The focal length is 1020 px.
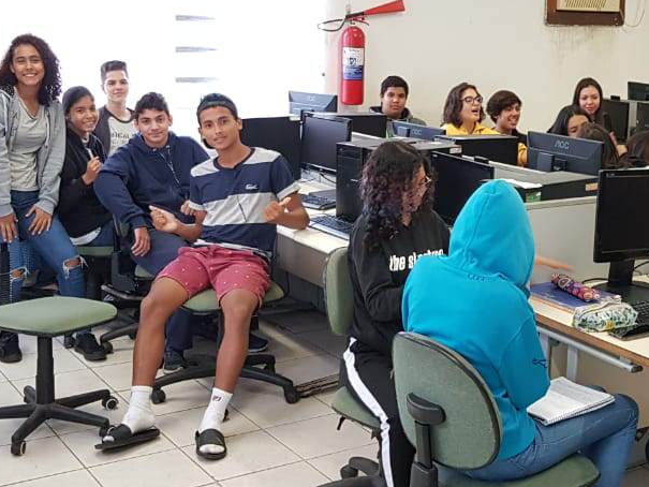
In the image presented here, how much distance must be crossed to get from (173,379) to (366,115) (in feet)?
5.79

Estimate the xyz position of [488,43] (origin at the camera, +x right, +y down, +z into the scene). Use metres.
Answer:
(1.14, -1.39, 7.02)

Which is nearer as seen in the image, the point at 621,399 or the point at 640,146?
the point at 621,399

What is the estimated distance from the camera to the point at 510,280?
2.40 metres

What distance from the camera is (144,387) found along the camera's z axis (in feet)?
12.3

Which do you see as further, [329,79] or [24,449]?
[329,79]

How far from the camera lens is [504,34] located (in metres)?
7.06

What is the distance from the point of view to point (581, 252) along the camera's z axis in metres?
3.33

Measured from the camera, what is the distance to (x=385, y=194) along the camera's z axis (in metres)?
2.90

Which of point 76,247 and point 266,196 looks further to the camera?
point 76,247

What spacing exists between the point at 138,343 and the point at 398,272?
4.08 ft

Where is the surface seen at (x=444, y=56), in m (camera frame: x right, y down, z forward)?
(0.81, -1.27, 6.86)

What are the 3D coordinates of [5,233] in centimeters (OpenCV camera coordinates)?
(-132, -4, 443)

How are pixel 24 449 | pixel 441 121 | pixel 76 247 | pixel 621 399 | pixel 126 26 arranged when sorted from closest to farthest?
pixel 621 399
pixel 24 449
pixel 76 247
pixel 126 26
pixel 441 121

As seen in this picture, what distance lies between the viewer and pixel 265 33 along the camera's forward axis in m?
6.14

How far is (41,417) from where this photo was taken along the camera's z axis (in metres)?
3.73

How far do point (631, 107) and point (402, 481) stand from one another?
454 cm

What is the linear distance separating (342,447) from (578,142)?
1485 mm

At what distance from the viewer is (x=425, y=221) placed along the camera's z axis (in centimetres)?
300

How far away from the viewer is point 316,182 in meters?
5.21

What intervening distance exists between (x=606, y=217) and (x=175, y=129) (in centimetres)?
336

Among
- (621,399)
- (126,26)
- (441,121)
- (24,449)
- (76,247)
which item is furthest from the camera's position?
(441,121)

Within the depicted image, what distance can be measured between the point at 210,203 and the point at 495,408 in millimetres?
2119
